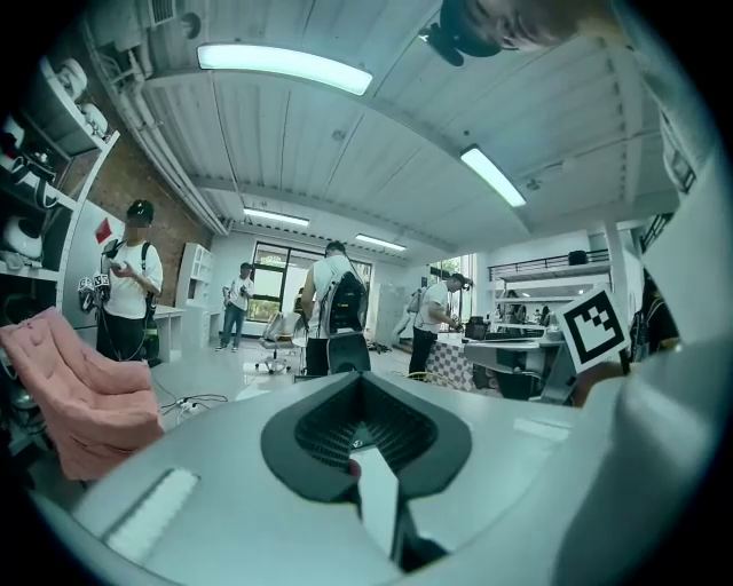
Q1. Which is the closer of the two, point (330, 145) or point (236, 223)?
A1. Point (330, 145).

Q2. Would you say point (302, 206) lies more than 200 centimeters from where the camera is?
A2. Yep.

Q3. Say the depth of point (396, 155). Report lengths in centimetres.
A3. Approximately 174 centimeters.

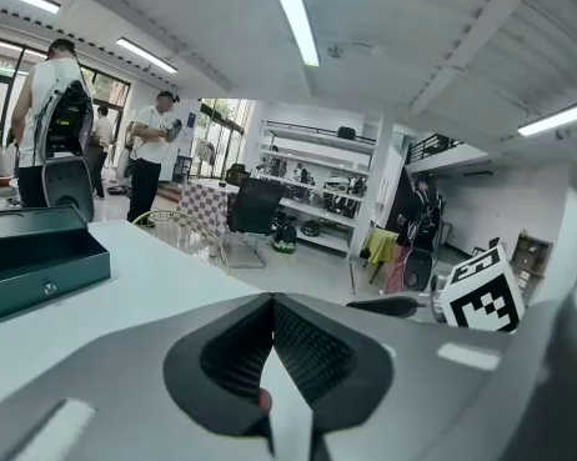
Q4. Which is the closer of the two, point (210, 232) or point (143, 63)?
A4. Point (210, 232).

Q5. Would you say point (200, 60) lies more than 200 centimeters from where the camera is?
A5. Yep.

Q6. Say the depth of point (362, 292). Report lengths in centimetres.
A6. Approximately 221 centimeters.

